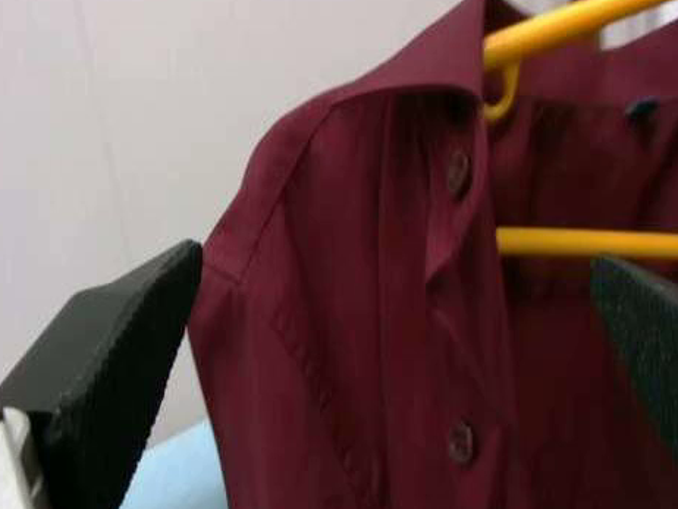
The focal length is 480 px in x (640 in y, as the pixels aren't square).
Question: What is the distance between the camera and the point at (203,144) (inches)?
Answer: 23.8 inches

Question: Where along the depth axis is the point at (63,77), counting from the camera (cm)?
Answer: 51.6 centimeters

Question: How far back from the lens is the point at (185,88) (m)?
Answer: 0.588 meters

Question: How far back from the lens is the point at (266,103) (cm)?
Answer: 65.7 centimeters

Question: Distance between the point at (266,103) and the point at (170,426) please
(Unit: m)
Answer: 0.345 meters

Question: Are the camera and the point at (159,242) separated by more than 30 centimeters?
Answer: yes

